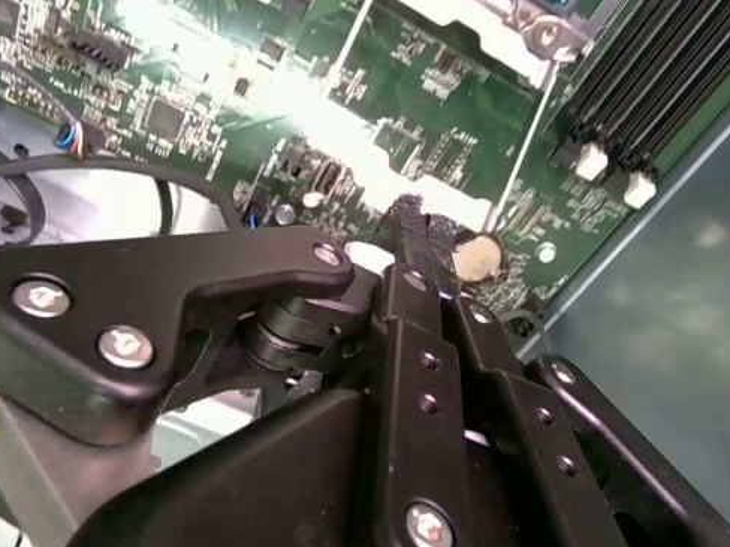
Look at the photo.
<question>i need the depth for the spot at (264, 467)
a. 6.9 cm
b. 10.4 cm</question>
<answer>a</answer>
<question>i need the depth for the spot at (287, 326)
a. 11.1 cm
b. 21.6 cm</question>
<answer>a</answer>
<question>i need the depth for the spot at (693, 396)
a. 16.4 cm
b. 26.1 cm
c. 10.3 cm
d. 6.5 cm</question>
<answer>a</answer>
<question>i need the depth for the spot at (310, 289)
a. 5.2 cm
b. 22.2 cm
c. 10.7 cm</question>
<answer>c</answer>
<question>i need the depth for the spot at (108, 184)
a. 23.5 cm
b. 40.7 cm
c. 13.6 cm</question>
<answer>a</answer>
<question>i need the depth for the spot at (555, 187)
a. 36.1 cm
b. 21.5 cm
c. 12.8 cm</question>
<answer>b</answer>
